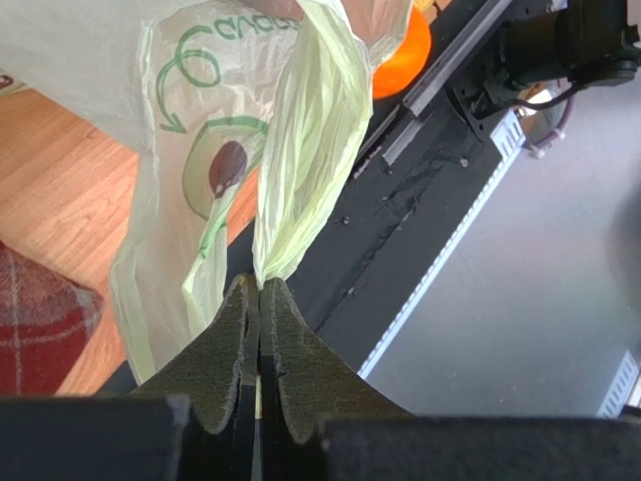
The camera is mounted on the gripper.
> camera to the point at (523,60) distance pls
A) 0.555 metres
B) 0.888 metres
A
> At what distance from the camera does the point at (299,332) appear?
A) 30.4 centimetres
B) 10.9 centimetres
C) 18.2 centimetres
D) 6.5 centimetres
B
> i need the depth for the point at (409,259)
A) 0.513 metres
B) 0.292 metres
A
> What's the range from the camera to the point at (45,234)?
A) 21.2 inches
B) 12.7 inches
B
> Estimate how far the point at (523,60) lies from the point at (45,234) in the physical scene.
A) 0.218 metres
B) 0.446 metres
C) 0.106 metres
B
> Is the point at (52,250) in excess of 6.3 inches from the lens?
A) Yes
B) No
A
